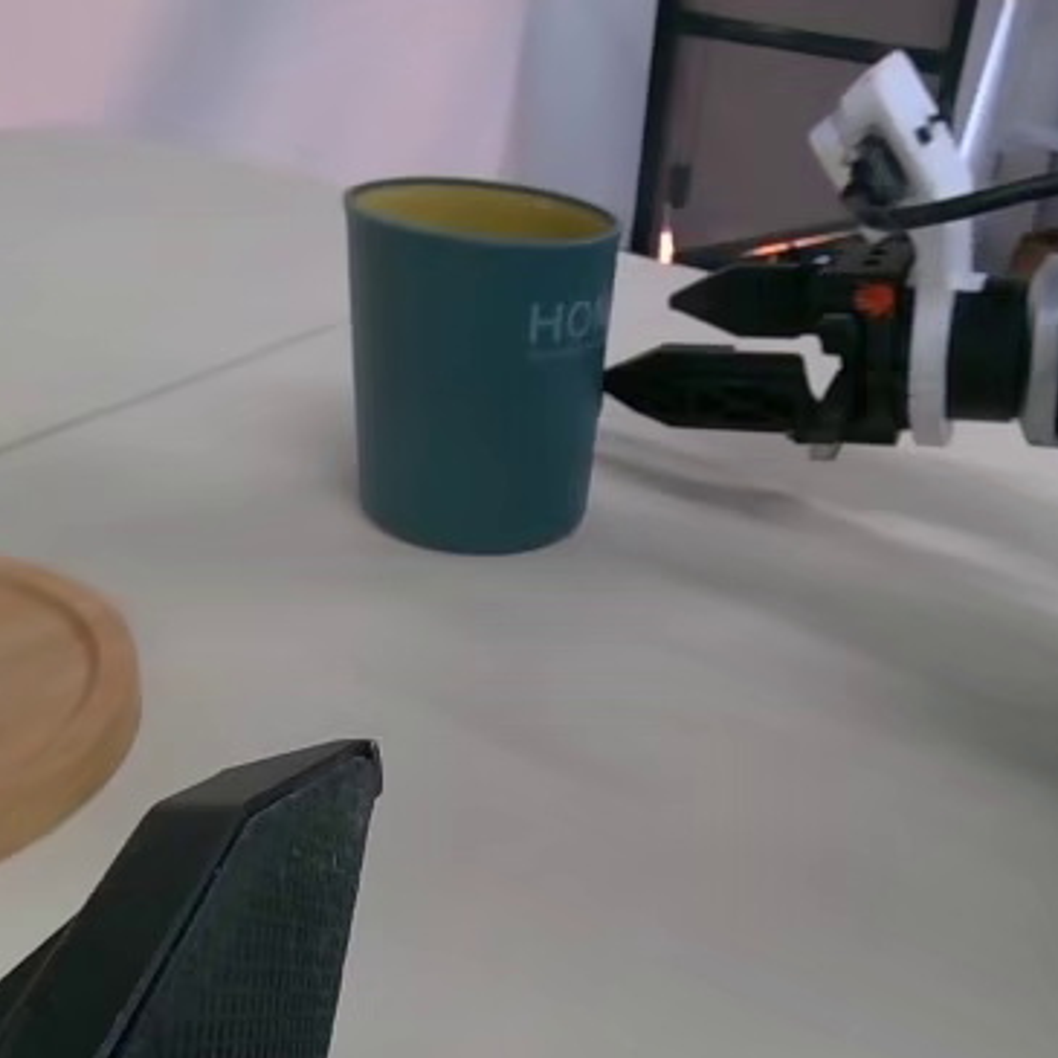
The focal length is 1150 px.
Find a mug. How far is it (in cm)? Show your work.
Position in the image: (476, 363)
Edge pixels: (355, 366), (604, 366)
Size in the image = 604 - 355 = 249 px
Real size ≈ 7.3 cm
Distance = focal length × real size / size in the image = 1150 × 7.3 / 249 = 33.7 cm
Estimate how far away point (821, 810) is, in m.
0.284
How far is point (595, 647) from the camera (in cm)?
33.1
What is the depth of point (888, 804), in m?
0.289
